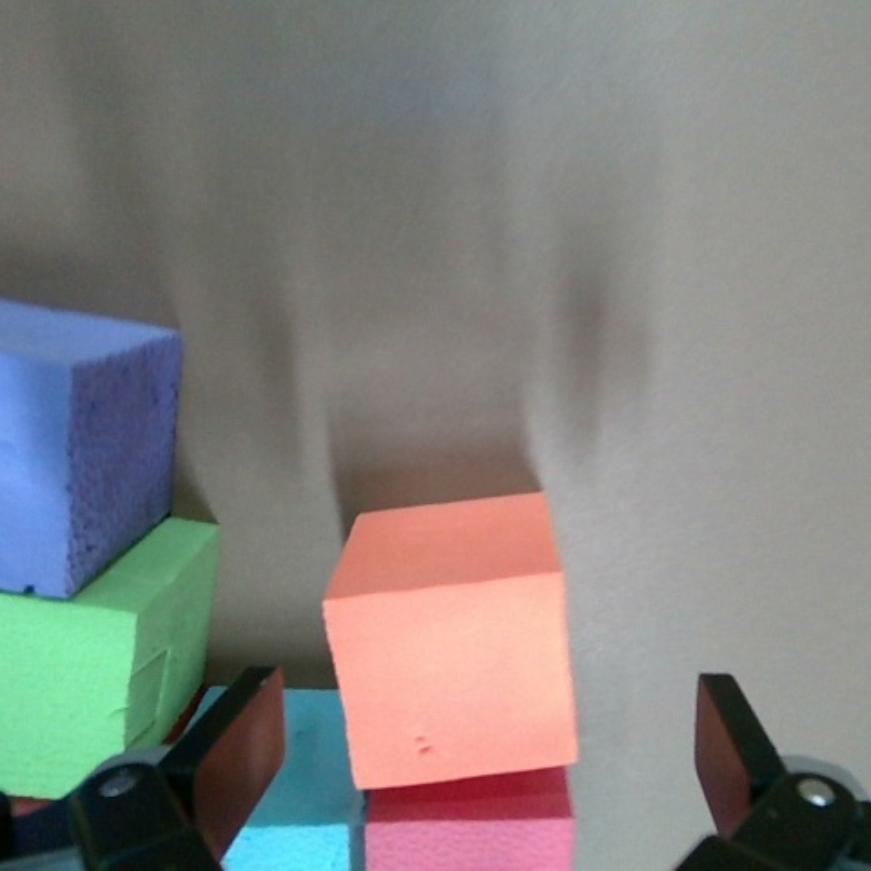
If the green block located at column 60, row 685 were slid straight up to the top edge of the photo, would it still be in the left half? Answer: Yes.
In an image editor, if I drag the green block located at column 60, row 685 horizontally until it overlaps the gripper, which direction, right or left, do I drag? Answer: Right.
